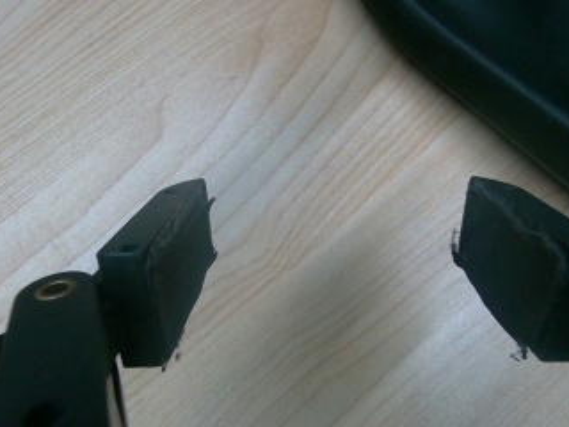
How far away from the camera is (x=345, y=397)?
5.16 inches

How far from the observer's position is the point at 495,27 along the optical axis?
0.407 feet

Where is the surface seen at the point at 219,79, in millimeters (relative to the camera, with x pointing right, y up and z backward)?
(-26, 54, -158)

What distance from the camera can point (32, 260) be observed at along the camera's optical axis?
150 mm

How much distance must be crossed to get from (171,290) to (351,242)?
7.6cm

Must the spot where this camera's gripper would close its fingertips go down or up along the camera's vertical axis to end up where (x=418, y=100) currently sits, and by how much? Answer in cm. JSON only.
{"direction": "up", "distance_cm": 4.0}

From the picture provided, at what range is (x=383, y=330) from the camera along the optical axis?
134mm

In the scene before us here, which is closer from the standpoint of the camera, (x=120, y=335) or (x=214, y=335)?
(x=120, y=335)

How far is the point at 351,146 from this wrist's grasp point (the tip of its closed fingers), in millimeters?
48

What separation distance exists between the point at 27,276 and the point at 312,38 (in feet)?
0.471

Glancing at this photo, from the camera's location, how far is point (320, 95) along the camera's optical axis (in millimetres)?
153

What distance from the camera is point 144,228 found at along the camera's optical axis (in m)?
0.081

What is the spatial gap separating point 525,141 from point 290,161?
0.083 meters

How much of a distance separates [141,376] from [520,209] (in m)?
0.130

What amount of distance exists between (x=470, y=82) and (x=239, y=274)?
106 millimetres

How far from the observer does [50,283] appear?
2.93 inches

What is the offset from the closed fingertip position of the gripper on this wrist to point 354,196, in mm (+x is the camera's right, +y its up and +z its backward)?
(14, 2, -37)

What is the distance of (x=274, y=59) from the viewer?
0.518 ft

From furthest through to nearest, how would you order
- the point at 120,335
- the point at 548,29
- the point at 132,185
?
the point at 132,185, the point at 548,29, the point at 120,335

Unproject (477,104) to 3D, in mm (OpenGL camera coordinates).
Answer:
(68, 39, -131)

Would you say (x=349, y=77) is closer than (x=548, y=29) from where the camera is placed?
No

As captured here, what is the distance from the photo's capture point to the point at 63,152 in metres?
0.158

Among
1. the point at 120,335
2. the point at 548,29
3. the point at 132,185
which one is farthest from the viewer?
the point at 132,185

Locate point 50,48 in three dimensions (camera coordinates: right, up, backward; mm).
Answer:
(-98, 69, -168)

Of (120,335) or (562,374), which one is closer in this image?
(120,335)

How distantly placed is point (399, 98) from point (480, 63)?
0.033 m

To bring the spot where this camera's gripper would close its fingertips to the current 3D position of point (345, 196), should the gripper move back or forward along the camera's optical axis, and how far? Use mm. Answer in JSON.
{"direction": "forward", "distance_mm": 37}
